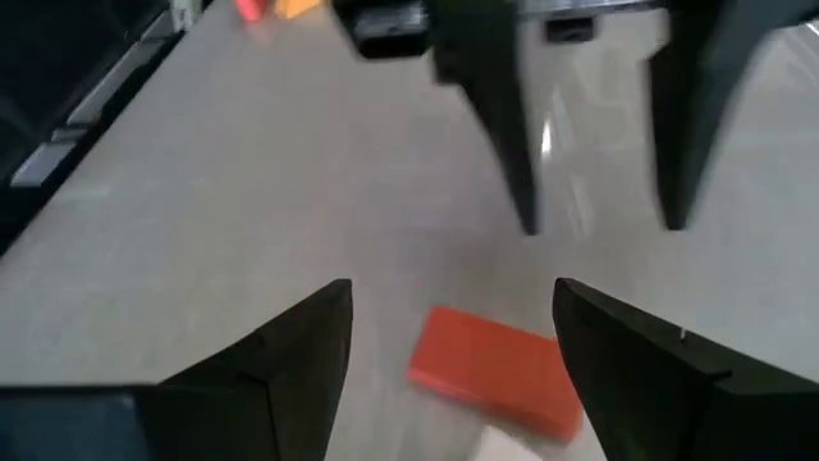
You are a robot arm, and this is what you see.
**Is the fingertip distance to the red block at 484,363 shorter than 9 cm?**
Yep.

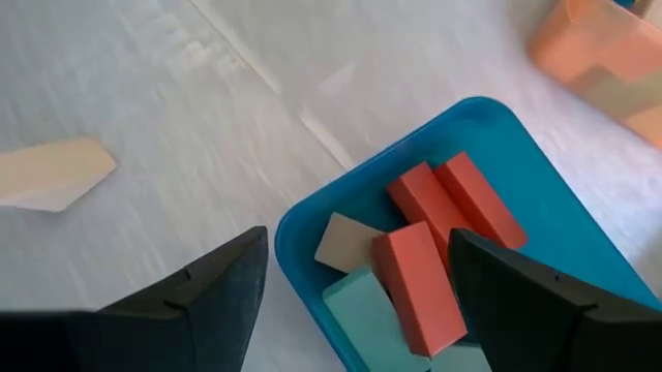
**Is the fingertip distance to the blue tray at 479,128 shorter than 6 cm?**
Nope.

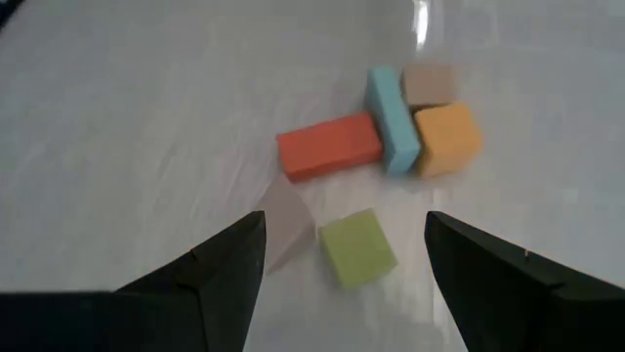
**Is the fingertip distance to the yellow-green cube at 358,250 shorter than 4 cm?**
Nope.

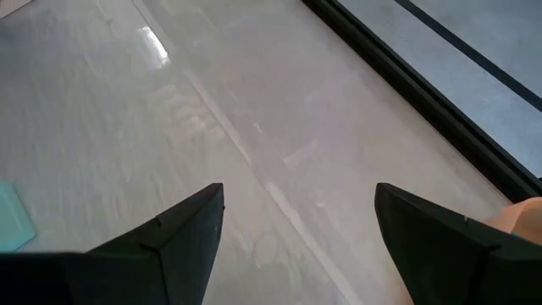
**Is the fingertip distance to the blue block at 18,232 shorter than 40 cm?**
Yep.

